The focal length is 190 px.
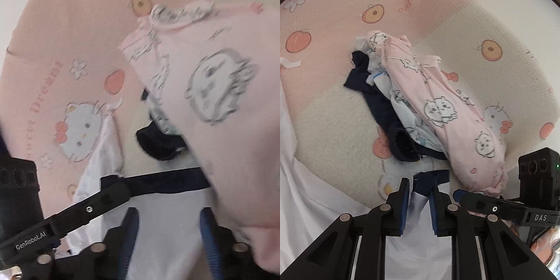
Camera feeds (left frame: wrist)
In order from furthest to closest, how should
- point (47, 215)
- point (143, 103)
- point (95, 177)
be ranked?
point (47, 215)
point (95, 177)
point (143, 103)

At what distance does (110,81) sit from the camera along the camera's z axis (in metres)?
0.503

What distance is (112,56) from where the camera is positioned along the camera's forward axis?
0.481 m

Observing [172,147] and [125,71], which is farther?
[125,71]

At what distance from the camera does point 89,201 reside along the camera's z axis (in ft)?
0.491

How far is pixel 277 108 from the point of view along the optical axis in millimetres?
54

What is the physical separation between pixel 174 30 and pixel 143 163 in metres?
0.181

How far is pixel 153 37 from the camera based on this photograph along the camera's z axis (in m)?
0.218

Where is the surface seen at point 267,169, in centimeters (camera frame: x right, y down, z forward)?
(5.1, 1.1, 6.0)

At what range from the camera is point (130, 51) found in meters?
0.251

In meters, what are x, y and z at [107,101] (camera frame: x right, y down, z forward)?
(-0.092, -0.110, 0.512)

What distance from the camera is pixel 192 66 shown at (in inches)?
4.69

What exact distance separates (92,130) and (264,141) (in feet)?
1.656

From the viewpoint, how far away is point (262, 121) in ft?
0.198

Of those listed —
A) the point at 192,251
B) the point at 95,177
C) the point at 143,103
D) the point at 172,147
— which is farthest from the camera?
the point at 95,177

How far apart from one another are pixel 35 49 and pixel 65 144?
1.065 feet

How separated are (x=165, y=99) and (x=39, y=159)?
572 mm

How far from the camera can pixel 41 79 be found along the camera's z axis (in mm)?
504

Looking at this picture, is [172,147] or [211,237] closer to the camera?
[211,237]

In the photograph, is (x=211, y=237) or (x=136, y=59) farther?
(x=136, y=59)

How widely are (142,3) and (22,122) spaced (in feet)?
1.685

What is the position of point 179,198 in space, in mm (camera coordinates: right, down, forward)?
(38, 57, 170)

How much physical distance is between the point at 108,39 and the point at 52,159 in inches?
16.11
